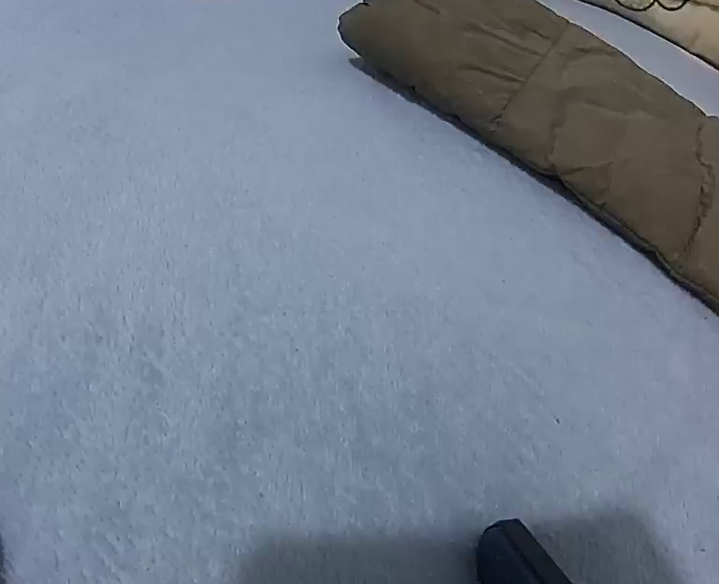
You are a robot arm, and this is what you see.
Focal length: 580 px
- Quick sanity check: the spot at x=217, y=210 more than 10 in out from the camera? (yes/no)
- no
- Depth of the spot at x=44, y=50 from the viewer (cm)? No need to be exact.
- The spot at x=44, y=50 sits about 19 cm away.
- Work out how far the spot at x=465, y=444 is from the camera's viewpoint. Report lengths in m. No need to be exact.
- About 0.11 m.
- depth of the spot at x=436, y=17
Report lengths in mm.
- The depth is 195 mm.
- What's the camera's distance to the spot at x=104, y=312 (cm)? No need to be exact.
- Depth: 12 cm.
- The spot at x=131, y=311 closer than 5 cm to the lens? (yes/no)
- no
